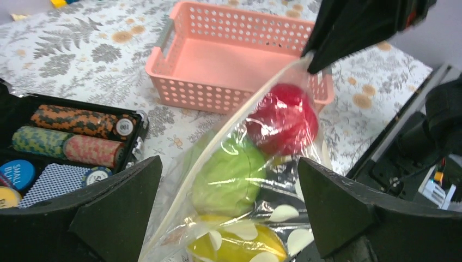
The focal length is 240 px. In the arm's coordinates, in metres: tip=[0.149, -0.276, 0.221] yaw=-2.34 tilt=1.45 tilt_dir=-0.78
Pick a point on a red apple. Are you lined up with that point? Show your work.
Red apple: at (283, 124)
Spot straight below the gripper: (223, 189)
Offset right in the picture ≈ 0.049 m
Offset up in the picture ≈ 0.052 m
Picture right, in the arm's axes = (cos(yaw), sin(yaw)) = (cos(-2.34), sin(-2.34)) = (-0.696, -0.718)
Picture up, in the arm's axes = (-sin(yaw), cos(yaw)) = (0.718, -0.696)
Move = offset right × picture right + offset up × picture up = 0.049 × (-0.696, -0.718) + 0.052 × (0.718, -0.696) = (0.003, -0.071) m
New position = tip + move = (0.149, -0.276) + (0.003, -0.071) = (0.152, -0.347) m
Distance to move = √(0.003² + (-0.071)²) = 0.071 m
Lined up (within 0.02 m)? 0.071 ≥ 0.02, so no
